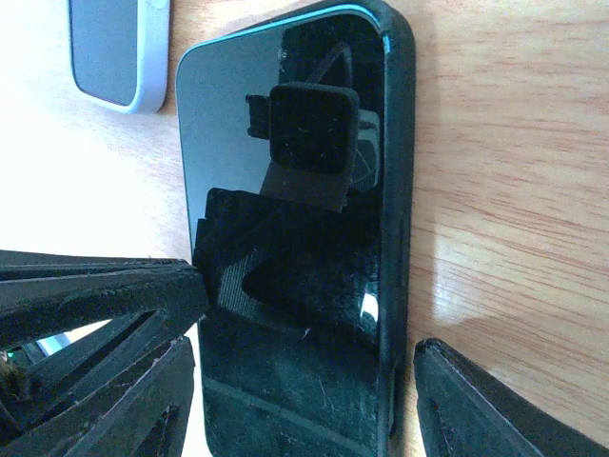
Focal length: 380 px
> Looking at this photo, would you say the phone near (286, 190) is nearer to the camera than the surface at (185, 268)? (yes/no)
Yes
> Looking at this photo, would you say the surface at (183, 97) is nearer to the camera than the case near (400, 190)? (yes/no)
No
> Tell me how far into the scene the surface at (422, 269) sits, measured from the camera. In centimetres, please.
~9.4 cm
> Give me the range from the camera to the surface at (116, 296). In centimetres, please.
~9.7 cm
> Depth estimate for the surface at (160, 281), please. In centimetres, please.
~10.8 cm
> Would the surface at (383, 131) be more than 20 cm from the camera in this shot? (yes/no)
No
